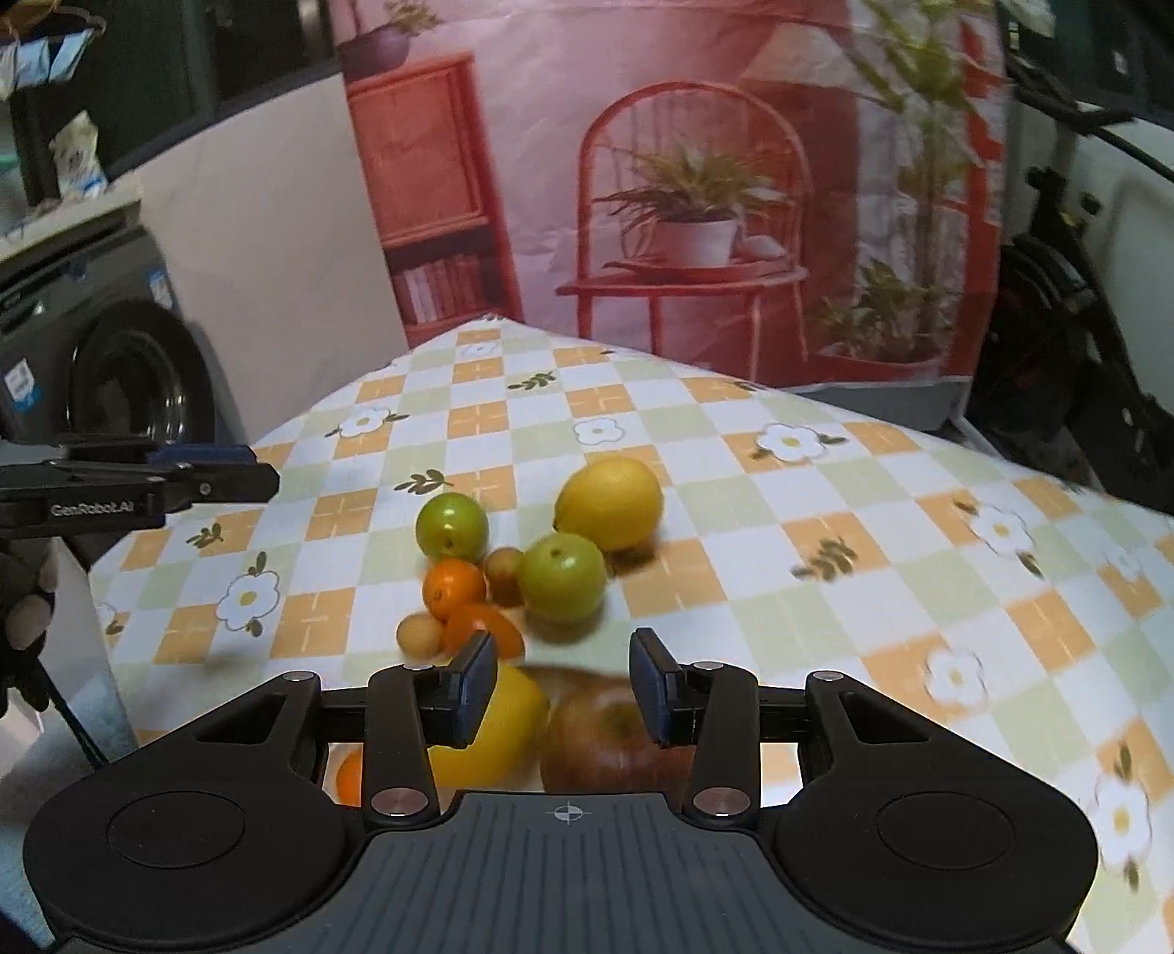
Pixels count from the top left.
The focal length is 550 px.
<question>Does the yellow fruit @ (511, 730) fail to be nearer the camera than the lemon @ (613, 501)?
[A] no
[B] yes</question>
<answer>[A] no</answer>
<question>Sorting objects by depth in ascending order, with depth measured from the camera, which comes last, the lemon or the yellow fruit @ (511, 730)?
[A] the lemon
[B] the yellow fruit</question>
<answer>[A] the lemon</answer>
